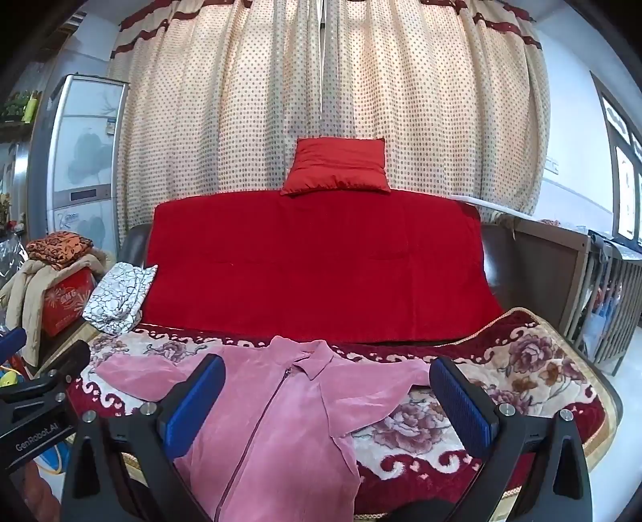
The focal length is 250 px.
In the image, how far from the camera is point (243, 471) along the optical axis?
11.60 inches

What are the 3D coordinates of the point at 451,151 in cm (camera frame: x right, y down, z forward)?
(60.5, -62.9, 94.8)

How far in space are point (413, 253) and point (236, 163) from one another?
2.902ft

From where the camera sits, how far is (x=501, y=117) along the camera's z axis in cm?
80.2

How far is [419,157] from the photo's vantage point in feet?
3.23

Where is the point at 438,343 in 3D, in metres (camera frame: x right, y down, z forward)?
(0.349, 0.189, 0.690)

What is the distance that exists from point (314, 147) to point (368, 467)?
1.13 m

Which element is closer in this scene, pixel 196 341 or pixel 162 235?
pixel 196 341

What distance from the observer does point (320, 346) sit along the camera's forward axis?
587mm

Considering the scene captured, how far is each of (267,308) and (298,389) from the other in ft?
1.17

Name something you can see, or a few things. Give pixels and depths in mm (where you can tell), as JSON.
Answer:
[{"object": "jacket", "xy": [281, 422], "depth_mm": 393}, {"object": "wooden crib", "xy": [594, 280]}, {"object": "blanket", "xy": [522, 361], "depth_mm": 462}]

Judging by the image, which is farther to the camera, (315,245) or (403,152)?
(403,152)

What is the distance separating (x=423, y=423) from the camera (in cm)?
39.2

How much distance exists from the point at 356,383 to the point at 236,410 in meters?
0.24

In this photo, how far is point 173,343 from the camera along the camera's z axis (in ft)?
2.12

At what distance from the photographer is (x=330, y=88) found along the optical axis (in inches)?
36.07

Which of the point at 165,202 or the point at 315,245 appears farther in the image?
the point at 165,202

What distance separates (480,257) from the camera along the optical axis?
31.47 inches
